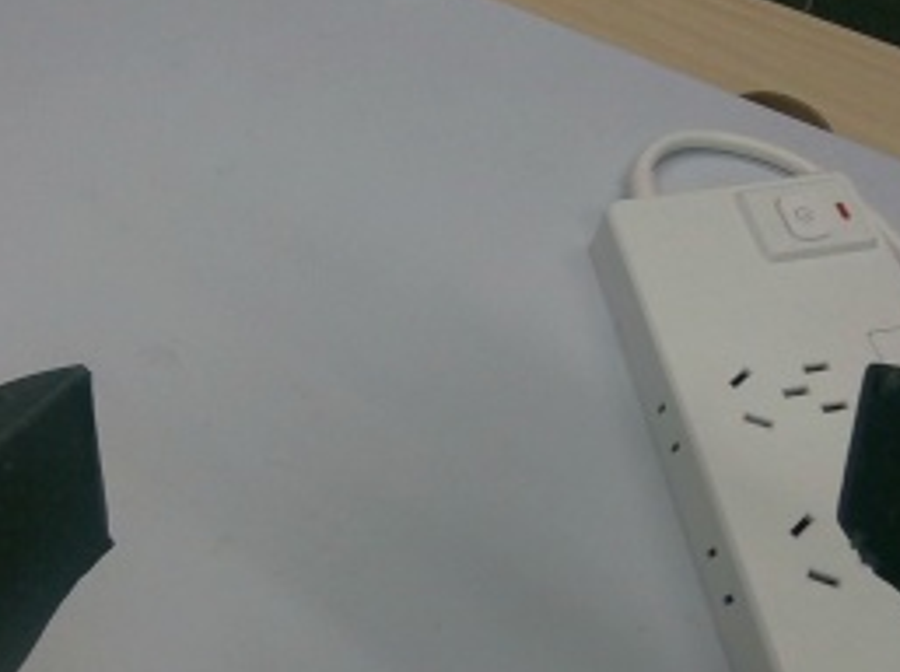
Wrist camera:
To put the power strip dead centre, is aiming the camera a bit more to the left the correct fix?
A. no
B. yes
A.
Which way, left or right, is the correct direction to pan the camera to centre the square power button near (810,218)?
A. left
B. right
B.
